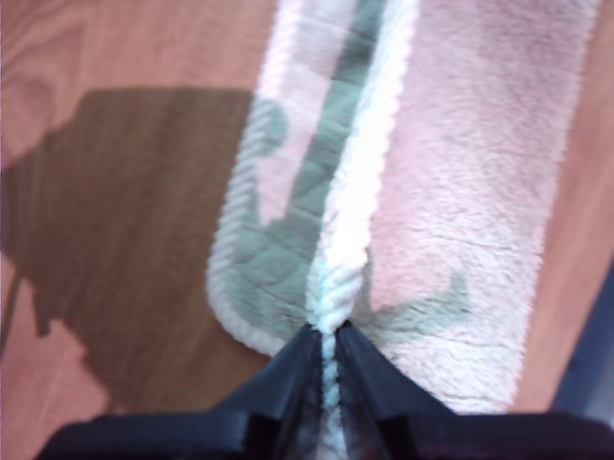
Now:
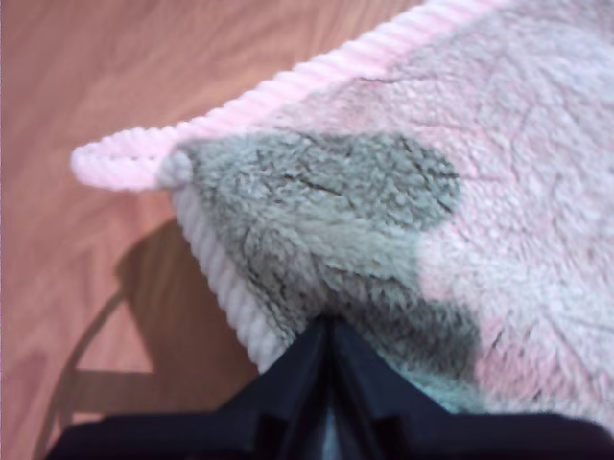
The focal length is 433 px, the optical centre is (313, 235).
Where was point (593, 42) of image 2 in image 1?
out of view
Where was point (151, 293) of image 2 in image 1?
[29, 193]
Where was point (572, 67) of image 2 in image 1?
out of view
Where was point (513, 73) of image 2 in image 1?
out of view
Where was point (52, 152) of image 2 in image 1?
out of view
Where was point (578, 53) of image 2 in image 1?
out of view
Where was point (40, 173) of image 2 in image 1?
out of view
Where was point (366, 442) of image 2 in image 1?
on the gripper
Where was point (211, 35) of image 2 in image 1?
out of view
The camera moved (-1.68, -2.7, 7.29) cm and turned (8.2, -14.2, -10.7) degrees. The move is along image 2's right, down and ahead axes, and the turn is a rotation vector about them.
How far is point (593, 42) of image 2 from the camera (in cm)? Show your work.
Match in image 1: out of view, so can't triangulate
Depth by eye ≈ 12.8 cm
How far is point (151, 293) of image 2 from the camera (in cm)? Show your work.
Match in image 1: (29, 193)
Lens distortion: small
Corrected for the turn = (29, 193) rotated by (-8.2, 14.2, 10.7) degrees = (170, 220)
Shift in y = 220 - 293 = -73 px
Pixels from centre = 220 - 235 = -15 px
Depth = (focal length · move down - pixels from centre · move ahead) / shift = (433 · (-2.7) - (-15) · 7.29) / (-73) = (-1169.1 - (-109.35)) / (-73) = -1059.75 / (-73) = 14.5 cm
